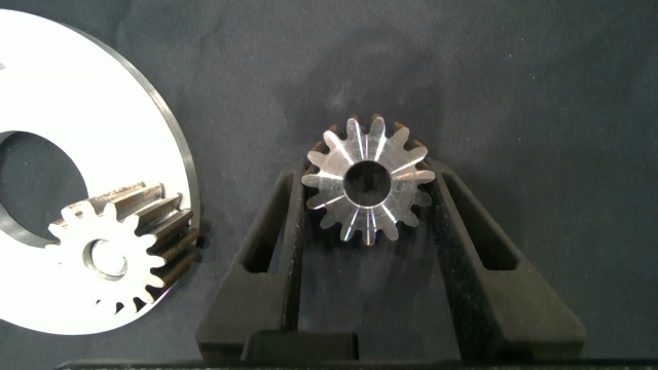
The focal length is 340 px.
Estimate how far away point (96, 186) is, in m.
0.13
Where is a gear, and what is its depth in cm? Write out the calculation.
Location: (368, 178)
Edge pixels: (355, 118), (379, 228)
Size in pixels = sqrt((379 - 355)^2 + (228 - 118)^2) = 113 px
Real size: about 3.7 cm
Distance = focal length * real size / size in pixels = 340 * 3.7 / 113 = 11.1 cm
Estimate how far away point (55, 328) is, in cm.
15.5
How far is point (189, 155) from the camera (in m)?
0.13
